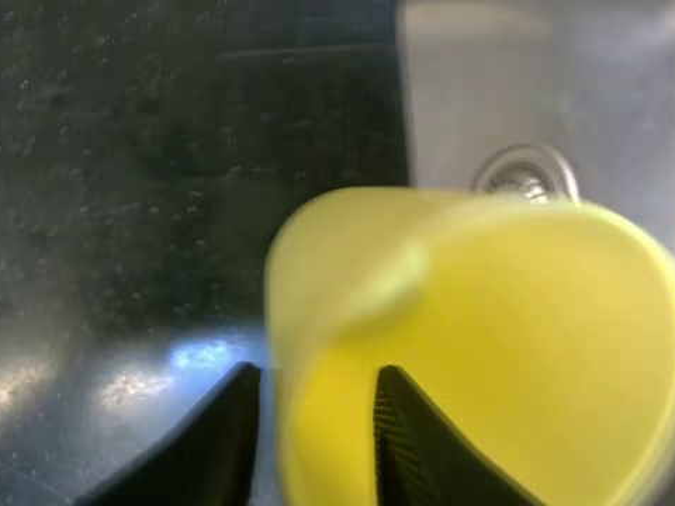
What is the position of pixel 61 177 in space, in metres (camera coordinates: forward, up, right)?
(0.119, 0.021, -0.076)

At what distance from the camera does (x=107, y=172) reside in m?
0.123

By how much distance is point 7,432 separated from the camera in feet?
0.397

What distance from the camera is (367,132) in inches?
5.95

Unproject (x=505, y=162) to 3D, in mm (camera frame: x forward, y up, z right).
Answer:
(175, 34, 62)

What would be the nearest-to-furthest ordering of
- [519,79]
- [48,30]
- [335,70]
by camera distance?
[48,30]
[335,70]
[519,79]

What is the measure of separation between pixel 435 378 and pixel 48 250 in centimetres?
11.5

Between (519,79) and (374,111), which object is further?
(519,79)

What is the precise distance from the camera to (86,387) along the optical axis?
0.128 meters

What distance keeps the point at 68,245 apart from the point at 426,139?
0.119 meters

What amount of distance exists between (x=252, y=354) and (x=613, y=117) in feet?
0.554

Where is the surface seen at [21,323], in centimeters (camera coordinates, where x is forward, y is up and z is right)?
(12.0, -2.0, -8.9)

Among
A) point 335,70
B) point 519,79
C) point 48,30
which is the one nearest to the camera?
point 48,30

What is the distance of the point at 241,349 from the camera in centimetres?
14.4

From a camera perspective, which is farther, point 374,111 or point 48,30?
point 374,111

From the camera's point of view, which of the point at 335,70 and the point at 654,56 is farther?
the point at 654,56

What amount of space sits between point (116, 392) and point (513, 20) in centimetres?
18.5

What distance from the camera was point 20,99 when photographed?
11.3cm

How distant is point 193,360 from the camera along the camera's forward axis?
13.9 cm

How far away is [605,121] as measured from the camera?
0.624ft

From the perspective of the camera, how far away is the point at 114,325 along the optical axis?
12.9 centimetres

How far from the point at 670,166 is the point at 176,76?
0.203 metres

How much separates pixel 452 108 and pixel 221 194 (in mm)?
86
